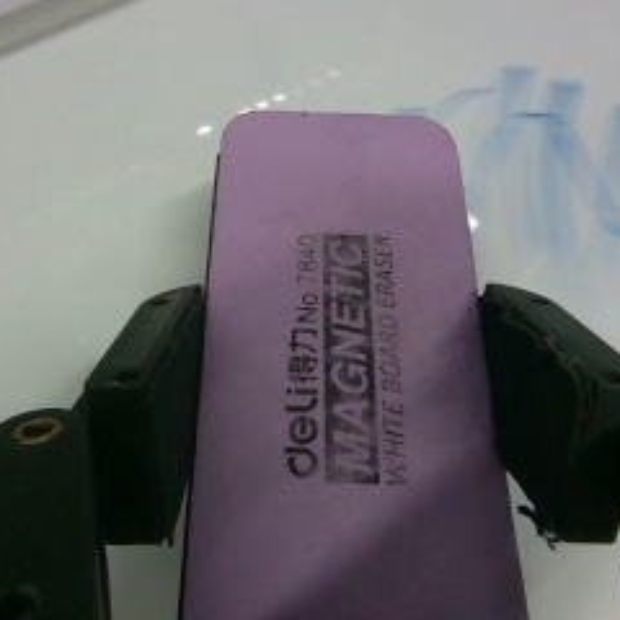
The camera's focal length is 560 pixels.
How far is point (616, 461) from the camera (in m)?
0.069
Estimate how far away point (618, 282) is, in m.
0.137
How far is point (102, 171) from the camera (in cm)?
15.4
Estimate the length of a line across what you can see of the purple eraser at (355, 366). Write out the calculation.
True span ~ 4.3 cm
Edge pixels: (205, 366), (484, 366)
Span in pixels = 484 - 205 = 279 px
